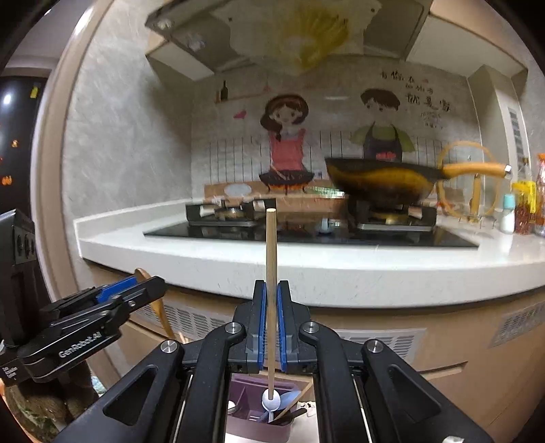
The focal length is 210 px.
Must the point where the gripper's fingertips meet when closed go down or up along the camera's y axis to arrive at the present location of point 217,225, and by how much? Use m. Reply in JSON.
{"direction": "up", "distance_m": 0.052}

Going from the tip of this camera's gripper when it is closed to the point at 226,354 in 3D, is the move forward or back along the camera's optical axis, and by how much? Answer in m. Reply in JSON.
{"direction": "back", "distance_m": 0.058}

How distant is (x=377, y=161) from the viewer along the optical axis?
0.36 metres

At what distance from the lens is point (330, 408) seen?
4.4cm

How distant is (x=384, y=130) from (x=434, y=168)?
1.383 feet

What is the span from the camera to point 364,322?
9.99 inches

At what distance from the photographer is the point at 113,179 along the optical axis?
20.22 inches

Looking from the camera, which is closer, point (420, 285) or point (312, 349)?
point (312, 349)

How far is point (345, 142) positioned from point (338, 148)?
3.5 centimetres

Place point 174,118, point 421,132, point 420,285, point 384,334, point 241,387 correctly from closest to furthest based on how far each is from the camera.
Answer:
point 420,285
point 384,334
point 241,387
point 421,132
point 174,118

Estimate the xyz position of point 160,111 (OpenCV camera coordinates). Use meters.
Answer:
(-0.449, -0.483, 0.657)

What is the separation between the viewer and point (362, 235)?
1.157 feet

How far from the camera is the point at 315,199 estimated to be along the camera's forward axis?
79.0 centimetres

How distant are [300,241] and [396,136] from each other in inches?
26.14

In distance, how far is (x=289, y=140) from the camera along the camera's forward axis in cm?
77.2

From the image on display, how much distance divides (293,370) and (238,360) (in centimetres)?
2.2

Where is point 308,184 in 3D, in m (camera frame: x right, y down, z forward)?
(0.141, -0.183, 0.792)

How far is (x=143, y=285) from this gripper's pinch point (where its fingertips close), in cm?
11.1

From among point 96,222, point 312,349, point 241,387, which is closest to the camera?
point 312,349

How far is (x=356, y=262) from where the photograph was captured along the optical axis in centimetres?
22.9

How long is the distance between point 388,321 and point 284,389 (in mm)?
199

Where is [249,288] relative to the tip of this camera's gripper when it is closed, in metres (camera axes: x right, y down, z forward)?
(-0.030, 0.036, 0.133)

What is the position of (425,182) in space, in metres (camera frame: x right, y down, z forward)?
(0.330, -0.106, 0.356)

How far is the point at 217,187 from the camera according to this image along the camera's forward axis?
89.5 cm

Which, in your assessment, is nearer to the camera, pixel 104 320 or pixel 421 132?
pixel 104 320

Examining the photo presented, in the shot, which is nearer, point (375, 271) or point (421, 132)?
point (375, 271)

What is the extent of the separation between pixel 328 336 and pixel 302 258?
0.18 m
